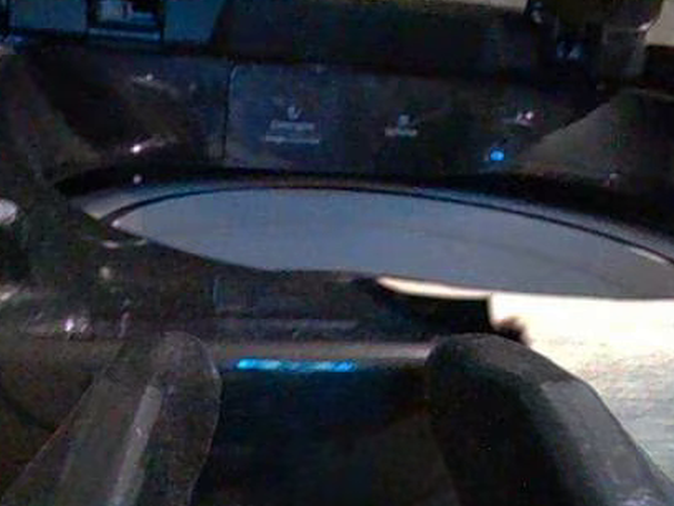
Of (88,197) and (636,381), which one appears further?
(88,197)

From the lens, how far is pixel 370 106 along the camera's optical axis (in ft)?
1.907

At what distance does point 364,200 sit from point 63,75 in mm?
295

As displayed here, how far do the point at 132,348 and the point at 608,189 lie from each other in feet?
1.934

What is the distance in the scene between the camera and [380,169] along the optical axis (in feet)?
2.011

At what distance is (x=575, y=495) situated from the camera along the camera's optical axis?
65mm

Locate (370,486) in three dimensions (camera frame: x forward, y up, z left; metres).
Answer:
(0.117, -0.041, -0.006)

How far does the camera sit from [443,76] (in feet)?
1.920

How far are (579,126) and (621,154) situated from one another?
4.4cm

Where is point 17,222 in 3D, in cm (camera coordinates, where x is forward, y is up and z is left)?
(15.5, 0.7, 7.7)

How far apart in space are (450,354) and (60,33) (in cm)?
46.0

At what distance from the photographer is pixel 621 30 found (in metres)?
0.592

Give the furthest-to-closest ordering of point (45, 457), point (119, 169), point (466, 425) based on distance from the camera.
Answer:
1. point (119, 169)
2. point (466, 425)
3. point (45, 457)

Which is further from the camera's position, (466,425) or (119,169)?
(119,169)

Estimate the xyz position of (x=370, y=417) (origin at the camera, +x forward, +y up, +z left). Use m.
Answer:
(0.115, -0.028, -0.006)

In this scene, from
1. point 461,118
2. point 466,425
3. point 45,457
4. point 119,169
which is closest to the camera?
point 45,457

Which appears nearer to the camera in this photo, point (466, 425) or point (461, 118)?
point (466, 425)

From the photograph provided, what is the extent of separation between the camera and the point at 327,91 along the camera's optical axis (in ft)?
1.851

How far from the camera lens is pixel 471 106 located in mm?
603

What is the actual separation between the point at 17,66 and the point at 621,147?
487 millimetres

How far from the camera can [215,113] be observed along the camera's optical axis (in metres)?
0.541

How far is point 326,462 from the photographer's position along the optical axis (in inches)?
4.52

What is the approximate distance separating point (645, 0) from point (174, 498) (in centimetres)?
62.5
